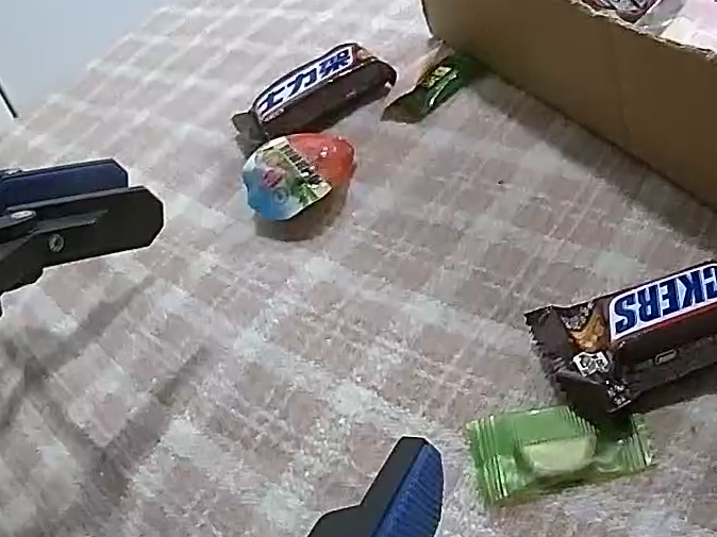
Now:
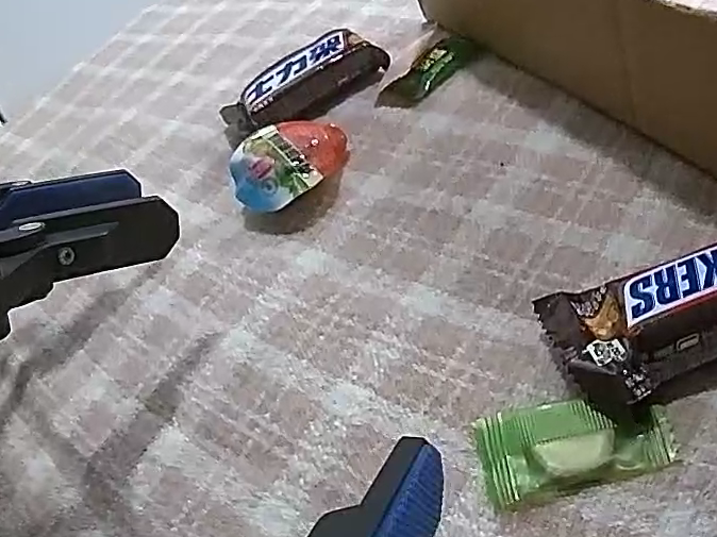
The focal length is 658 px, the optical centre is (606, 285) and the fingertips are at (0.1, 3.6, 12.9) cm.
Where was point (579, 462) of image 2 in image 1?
[563, 464]
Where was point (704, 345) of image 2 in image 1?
[682, 359]
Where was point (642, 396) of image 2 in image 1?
[622, 405]
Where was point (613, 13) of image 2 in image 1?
[608, 44]
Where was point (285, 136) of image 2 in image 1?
[295, 148]
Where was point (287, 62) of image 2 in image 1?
[298, 74]
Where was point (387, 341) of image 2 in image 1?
[390, 347]
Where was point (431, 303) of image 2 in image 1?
[431, 312]
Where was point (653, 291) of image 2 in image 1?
[636, 309]
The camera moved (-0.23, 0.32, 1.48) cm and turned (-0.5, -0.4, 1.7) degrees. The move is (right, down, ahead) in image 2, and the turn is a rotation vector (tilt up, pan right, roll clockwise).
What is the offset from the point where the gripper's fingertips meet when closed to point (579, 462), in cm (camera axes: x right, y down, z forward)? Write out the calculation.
Same point in image 1: (563, 464)
Lens distortion: small
With the camera's turn undone = (563, 464) rotated by (0.5, 0.4, -1.7) degrees = (573, 459)
Disparity in x = 573 - 579 = -6 px, too small to triangulate
Depth ≈ 15.2 cm
Right of the camera = (x - centre x) · depth / focal length = (579 - 606) · 15.2 / 658 = -0.6 cm
Down from the camera = (y - centre y) · depth / focal length = (462 - 285) · 15.2 / 658 = 4.1 cm
From the fingertips = (right, down, depth) - fingertips = (-0.6, 4.1, 15.2) - (0.1, 3.6, 12.9) = (-0.7, 0.5, 2.3) cm
Between the fingers? no
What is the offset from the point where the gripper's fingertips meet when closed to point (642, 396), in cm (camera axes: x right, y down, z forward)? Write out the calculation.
Same point in image 1: (622, 405)
Lens distortion: small
With the camera's turn undone = (622, 405) rotated by (0.5, 0.4, -1.7) degrees = (630, 399)
Disparity in x = 630 - 642 = -12 px
Pixels from centre = 630 - 606 = 24 px
Depth = (focal length · move right - pixels from centre · move ahead) / disparity = (658 · (-0.23) - 24 · 1.48) / (-12) = (-151.34 - 35.52) / (-12) = -186.86 / (-12) = 15.6 cm
Right of the camera = (x - centre x) · depth / focal length = (642 - 606) · 15.6 / 658 = 0.9 cm
Down from the camera = (y - centre y) · depth / focal length = (396 - 285) · 15.6 / 658 = 2.6 cm
From the fingertips = (right, down, depth) - fingertips = (0.9, 2.6, 15.6) - (0.1, 3.6, 12.9) = (0.8, -1.0, 2.7) cm
Between the fingers? no
